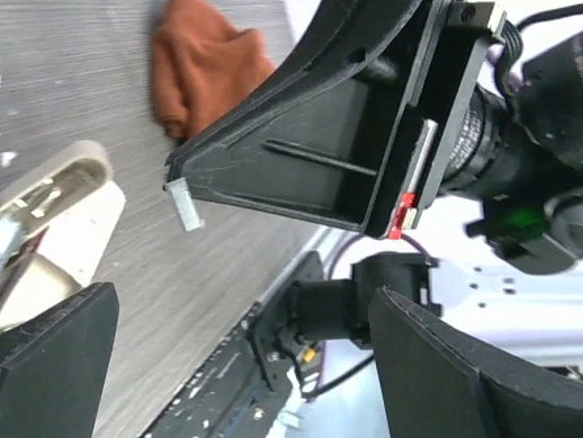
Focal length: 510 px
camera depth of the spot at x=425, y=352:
10.2 centimetres
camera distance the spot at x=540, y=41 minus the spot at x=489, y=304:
18.7 centimetres
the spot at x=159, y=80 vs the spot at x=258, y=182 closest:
the spot at x=258, y=182
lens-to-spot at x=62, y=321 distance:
10.4 centimetres
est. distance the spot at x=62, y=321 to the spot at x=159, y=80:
31.8 centimetres
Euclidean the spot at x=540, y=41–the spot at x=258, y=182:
58.9 centimetres
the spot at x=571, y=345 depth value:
45.7 centimetres
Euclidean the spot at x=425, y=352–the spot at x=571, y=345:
42.3 centimetres
